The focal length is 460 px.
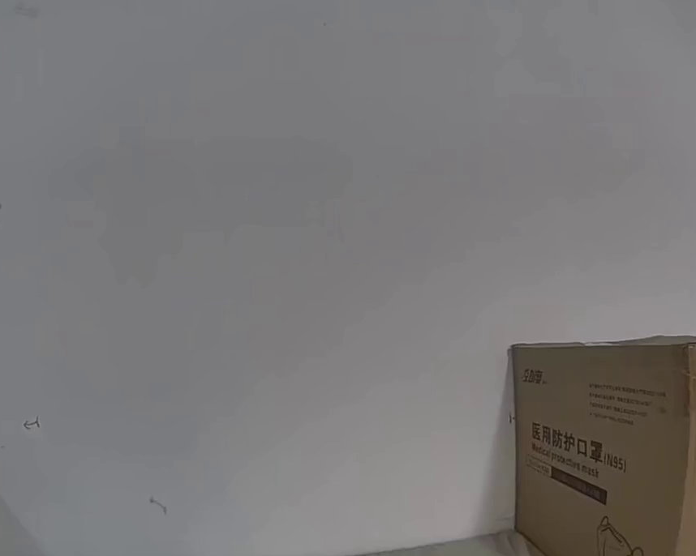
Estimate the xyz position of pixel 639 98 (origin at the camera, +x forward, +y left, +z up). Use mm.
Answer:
(1332, -999, 650)

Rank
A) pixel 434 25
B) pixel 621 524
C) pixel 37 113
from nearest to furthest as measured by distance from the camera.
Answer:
pixel 621 524 → pixel 37 113 → pixel 434 25

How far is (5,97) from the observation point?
107.1cm

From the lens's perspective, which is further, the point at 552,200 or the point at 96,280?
the point at 552,200

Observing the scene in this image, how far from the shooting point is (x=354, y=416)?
1058 mm

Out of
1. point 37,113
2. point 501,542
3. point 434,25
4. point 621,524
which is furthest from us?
point 434,25

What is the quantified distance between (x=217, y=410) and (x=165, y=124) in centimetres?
74.7

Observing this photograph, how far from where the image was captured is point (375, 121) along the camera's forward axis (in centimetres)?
117.9

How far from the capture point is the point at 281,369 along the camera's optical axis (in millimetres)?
1051

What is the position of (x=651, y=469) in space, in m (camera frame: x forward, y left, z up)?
(0.603, -0.505, -0.284)

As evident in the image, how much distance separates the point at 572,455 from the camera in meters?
0.844

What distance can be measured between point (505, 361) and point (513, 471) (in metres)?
0.294

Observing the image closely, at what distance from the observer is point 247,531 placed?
97.3 cm

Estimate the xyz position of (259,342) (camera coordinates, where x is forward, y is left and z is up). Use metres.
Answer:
(1.054, 0.207, -0.149)

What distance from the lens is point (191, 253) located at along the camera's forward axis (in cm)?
106.5

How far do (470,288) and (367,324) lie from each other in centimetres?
28.2

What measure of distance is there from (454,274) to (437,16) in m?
0.796

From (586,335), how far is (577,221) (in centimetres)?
31.8

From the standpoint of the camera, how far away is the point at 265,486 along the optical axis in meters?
0.999

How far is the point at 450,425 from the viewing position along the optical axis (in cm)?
108.8

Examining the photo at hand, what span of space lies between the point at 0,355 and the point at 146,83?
0.828m

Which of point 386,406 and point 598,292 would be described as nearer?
point 386,406

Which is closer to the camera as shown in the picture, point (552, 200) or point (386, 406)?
point (386, 406)
